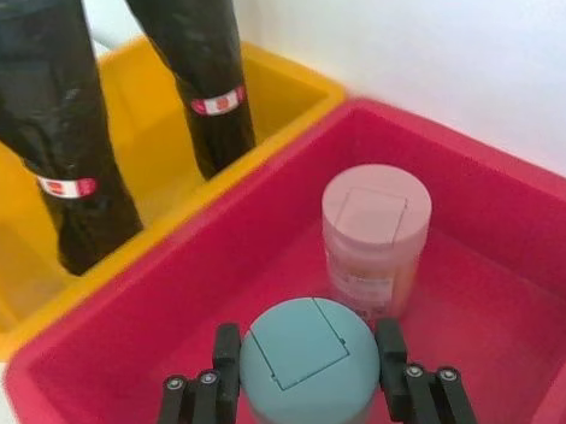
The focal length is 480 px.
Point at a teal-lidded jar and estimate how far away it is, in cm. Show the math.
Position in the image: (306, 380)
Edges: (240, 366), (379, 366)
Size in the image = 379 - 240 = 139 px
Actual size: about 4.5 cm
Distance from the camera = focal length * actual size / size in the image = 480 * 4.5 / 139 = 15.5 cm
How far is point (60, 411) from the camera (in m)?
0.182
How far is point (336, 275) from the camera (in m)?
0.233
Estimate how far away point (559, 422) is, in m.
0.157
